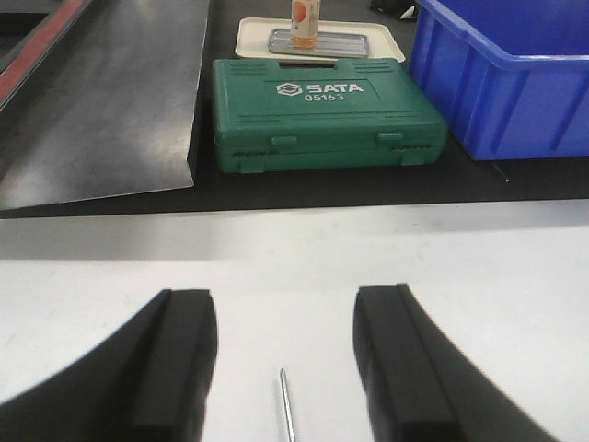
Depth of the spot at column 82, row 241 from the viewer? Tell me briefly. Depth: 607 mm.
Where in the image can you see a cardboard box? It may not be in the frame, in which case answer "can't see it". can't see it
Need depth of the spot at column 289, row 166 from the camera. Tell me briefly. 671 mm or so.
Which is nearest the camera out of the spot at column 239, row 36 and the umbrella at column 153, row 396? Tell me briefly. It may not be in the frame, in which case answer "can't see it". can't see it
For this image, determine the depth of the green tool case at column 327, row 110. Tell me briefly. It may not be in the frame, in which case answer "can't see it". The green tool case at column 327, row 110 sits about 685 mm away.
